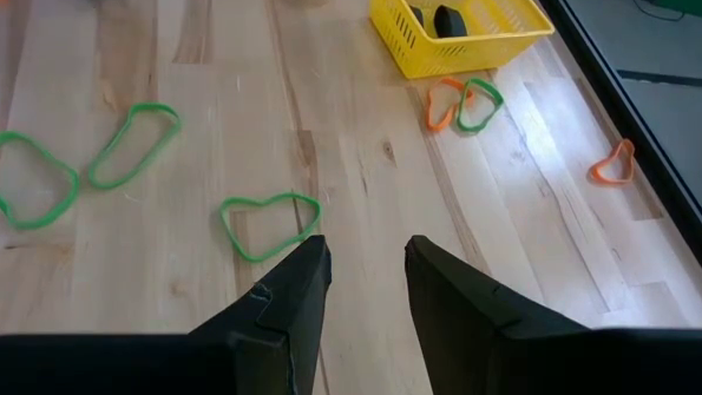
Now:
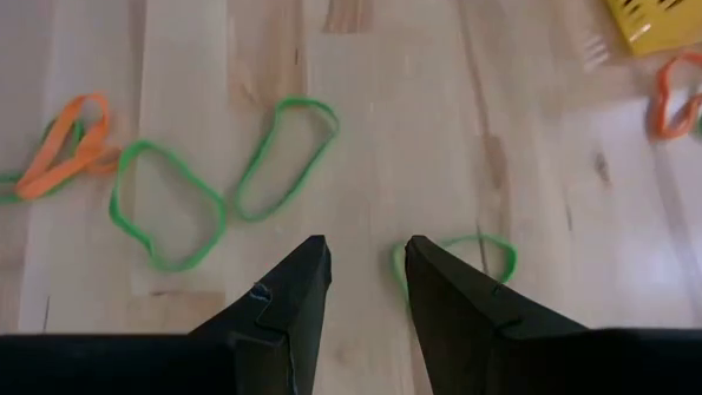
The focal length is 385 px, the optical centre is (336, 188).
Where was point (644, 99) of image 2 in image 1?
[418, 107]
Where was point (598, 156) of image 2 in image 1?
[385, 143]
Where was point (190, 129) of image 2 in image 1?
[54, 125]
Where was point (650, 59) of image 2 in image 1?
[421, 83]
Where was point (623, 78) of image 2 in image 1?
[402, 94]
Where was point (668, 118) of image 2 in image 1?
[432, 117]
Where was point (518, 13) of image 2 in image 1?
[325, 53]
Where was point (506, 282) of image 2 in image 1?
[315, 229]
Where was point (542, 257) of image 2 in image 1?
[343, 211]
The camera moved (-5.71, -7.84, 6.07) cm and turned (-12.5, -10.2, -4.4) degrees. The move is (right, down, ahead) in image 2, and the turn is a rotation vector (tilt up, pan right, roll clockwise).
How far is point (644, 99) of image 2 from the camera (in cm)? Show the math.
In image 1: (418, 107)
Lens distortion: small
Without the rotation = (418, 107) rotated by (12.5, 10.2, 4.4) degrees = (513, 16)
Disparity in x = 513 - 644 = -131 px
Pixels from centre = 513 - 336 = 177 px
Depth = (focal length × move right - pixels from centre × move ahead) / disparity = (385 × (-5.71) - 177 × 6.07) / (-131) = (-2198.35 - 1074.39) / (-131) = -3272.74 / (-131) = 25.0 cm
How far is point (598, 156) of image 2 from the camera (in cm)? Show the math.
In image 1: (385, 143)
Lens distortion: small
Without the rotation = (385, 143) rotated by (12.5, 10.2, 4.4) degrees = (469, 57)
Disparity in x = 469 - 598 = -129 px
Pixels from centre = 469 - 336 = 133 px
Depth = (focal length × move right - pixels from centre × move ahead) / disparity = (385 × (-5.71) - 133 × 6.07) / (-129) = (-2198.35 - 807.31) / (-129) = -3005.66 / (-129) = 23.3 cm
